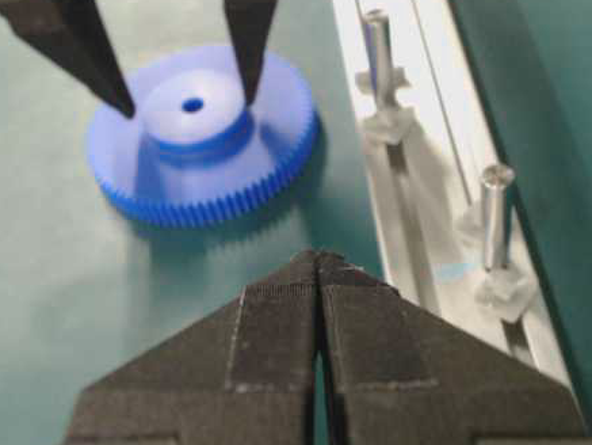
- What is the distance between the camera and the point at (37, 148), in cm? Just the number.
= 49.2
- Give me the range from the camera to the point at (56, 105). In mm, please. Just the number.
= 514
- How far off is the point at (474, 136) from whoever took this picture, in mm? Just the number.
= 416
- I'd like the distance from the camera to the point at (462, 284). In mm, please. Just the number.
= 358
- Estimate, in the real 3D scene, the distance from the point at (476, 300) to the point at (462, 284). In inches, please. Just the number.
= 0.5
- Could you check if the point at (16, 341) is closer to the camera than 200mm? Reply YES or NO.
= NO
